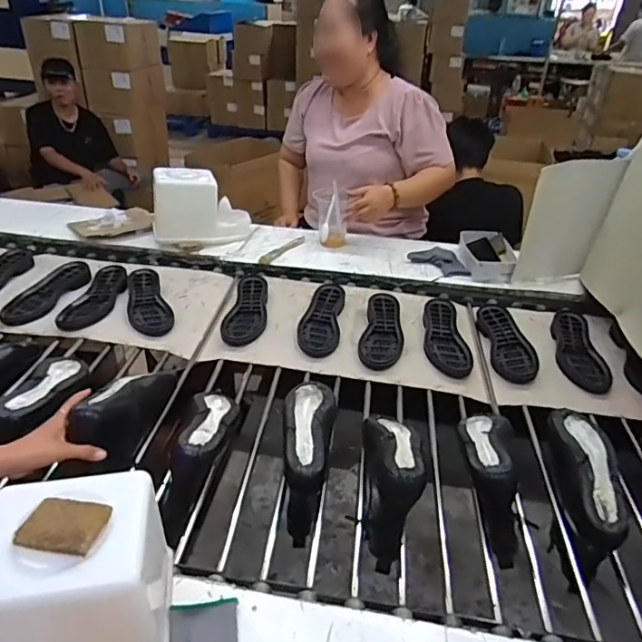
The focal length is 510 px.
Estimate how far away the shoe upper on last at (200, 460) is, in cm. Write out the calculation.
Endpoints: (231, 397), (167, 541)
Physical size ~ 23.4 cm
Size in pixels = sqrt((231 - 167)**2 + (541 - 397)**2) = 158 px
Depth = focal length * physical size / size in pixels = 510 * 23.4 / 158 = 75.5 cm
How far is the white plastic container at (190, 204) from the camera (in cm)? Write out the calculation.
Endpoints: (185, 168), (185, 240)
Physical size ~ 19.0 cm
Size in pixels = 240 - 168 = 72 px
Depth = focal length * physical size / size in pixels = 510 * 19.0 / 72 = 134.6 cm
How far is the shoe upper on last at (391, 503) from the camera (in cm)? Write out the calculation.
Endpoints: (387, 417), (388, 574)
Physical size ~ 22.1 cm
Size in pixels = sqrt((388 - 387)**2 + (574 - 417)**2) = 157 px
Depth = focal length * physical size / size in pixels = 510 * 22.1 / 157 = 71.8 cm
